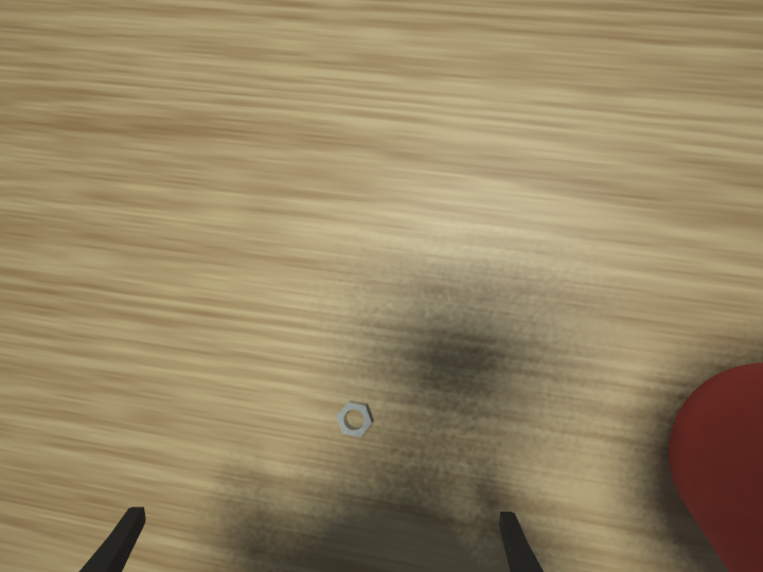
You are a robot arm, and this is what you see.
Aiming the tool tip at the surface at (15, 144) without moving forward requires 11.3 cm to the left and 6.2 cm up.
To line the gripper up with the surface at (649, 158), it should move 9.2 cm to the right and 6.2 cm up.
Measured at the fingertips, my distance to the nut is 6.0 cm.
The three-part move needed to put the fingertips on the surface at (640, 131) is 8.9 cm to the right, 6.9 cm up and 8.3 cm forward.
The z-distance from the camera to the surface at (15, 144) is 21.0 cm.
